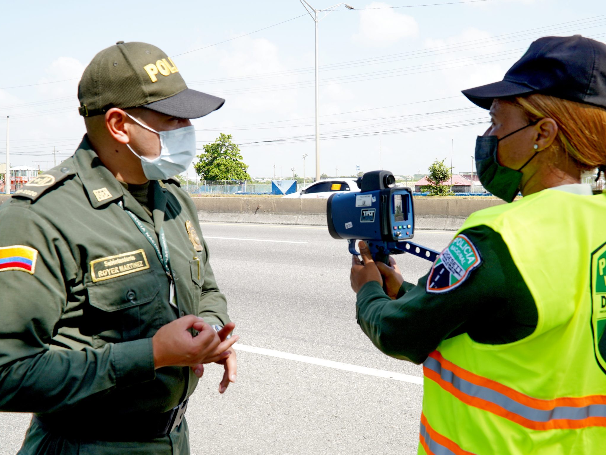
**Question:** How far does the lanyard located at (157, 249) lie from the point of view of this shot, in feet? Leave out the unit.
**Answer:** 4.1

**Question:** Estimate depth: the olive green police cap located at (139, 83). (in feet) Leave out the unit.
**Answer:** 4.1

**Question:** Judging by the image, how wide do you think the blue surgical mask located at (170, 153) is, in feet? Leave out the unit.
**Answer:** 0.5

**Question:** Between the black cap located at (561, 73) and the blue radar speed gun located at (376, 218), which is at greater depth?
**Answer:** blue radar speed gun

